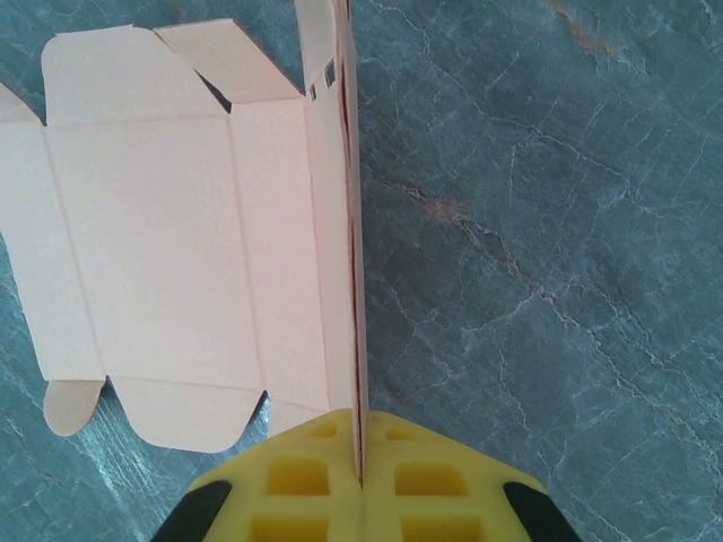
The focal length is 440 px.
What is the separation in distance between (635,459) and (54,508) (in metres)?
0.34

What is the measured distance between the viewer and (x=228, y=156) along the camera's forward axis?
21.4 cm

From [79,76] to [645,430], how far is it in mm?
335

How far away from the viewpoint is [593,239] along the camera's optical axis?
8.27 inches

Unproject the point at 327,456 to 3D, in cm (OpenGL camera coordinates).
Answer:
(-0.6, -3.1, -7.3)

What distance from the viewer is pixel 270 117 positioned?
0.21 m

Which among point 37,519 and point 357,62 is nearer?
point 357,62

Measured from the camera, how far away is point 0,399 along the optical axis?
0.27 meters

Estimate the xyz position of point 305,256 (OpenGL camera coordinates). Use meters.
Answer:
(-0.029, 0.005, -0.216)

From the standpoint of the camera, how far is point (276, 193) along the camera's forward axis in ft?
0.70

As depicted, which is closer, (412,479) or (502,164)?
(412,479)

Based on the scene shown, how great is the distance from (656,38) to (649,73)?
0.049 feet

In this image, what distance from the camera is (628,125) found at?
7.92 inches

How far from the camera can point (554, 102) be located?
0.20m

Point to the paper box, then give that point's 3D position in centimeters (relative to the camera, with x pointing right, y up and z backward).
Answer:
[159, 248], at (-10.9, 1.0, -23.3)

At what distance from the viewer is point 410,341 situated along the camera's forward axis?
0.753ft

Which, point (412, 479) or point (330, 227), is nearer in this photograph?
point (412, 479)

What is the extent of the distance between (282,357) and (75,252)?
130 millimetres
